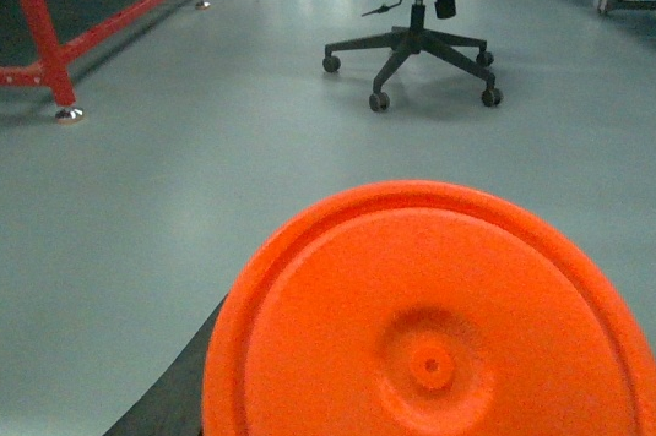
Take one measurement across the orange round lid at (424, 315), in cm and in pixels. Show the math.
Physical size: about 5.7 cm
Edge pixels: (220, 315), (632, 315)
Apparent size = 632 - 220 = 412 px
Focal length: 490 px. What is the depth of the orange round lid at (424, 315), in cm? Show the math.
Distance = focal length * physical size / apparent size = 490 * 5.7 / 412 = 6.8 cm
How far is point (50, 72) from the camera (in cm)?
137.4
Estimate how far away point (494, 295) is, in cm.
6.8
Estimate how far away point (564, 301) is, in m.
0.066
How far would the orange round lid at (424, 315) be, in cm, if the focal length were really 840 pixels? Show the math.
Distance = focal length * physical size / apparent size = 840 * 5.7 / 412 = 11.6 cm
